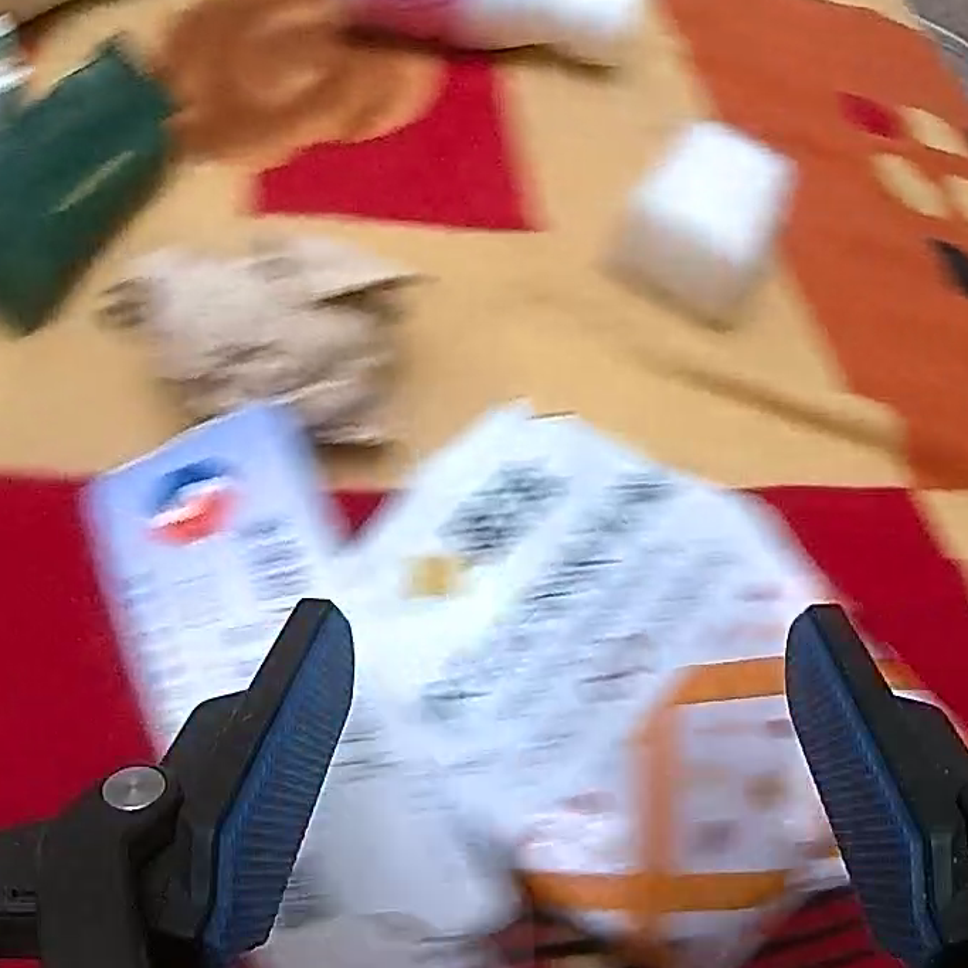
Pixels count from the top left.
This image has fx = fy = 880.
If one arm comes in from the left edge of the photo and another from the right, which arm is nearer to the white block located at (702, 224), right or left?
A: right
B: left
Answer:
A: right
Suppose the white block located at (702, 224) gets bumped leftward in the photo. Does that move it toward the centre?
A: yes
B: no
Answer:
A: yes
